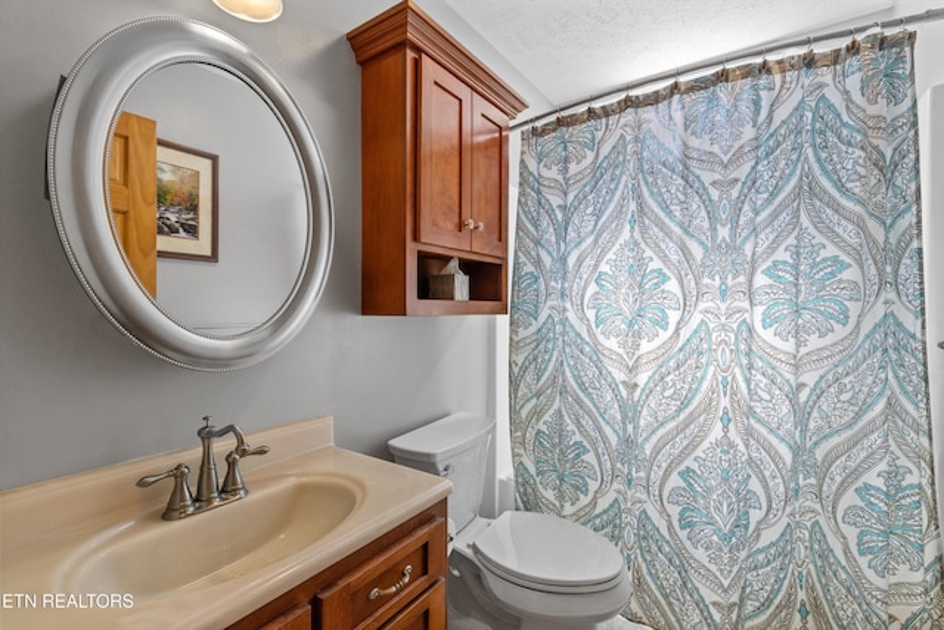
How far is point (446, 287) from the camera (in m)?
1.470
